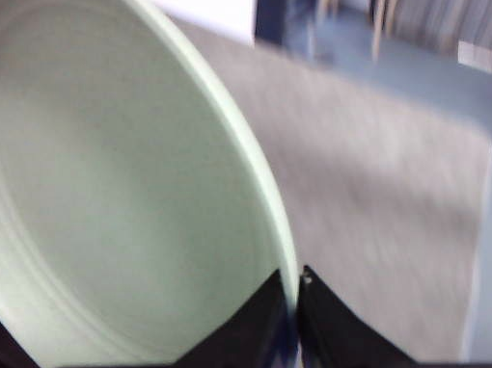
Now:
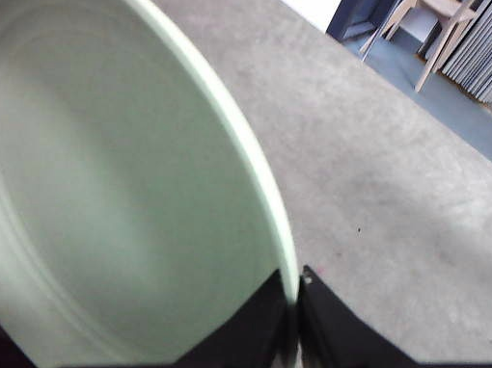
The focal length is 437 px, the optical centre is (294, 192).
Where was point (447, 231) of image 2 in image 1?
[363, 167]
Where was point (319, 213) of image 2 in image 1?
hidden
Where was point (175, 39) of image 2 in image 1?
moved
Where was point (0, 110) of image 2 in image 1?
out of view
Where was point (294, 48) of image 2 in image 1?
hidden
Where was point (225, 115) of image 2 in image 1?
moved
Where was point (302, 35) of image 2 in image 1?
[200, 35]
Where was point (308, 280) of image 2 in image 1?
on the gripper
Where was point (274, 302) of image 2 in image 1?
on the gripper
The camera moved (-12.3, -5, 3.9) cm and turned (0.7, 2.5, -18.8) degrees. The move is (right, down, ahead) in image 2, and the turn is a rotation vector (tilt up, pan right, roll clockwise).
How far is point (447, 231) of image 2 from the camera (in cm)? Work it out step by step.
Same point in image 1: (363, 167)
Lens distortion: small
Corrected for the turn = (363, 167) rotated by (-0.7, -2.5, 18.8) degrees = (347, 193)
Shift in x = 347 - 447 = -100 px
Pixels from centre = 347 - 294 = 53 px
Depth = (focal length * move right - pixels from centre * move ahead) / shift = (437 * (-12.3) - 53 * 3.9) / (-100) = (-5375.1 - 206.7) / (-100) = -5581.8 / (-100) = 55.8 cm
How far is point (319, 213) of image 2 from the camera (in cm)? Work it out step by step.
Same point in image 1: hidden, so can't triangulate
Depth ~ 48.6 cm
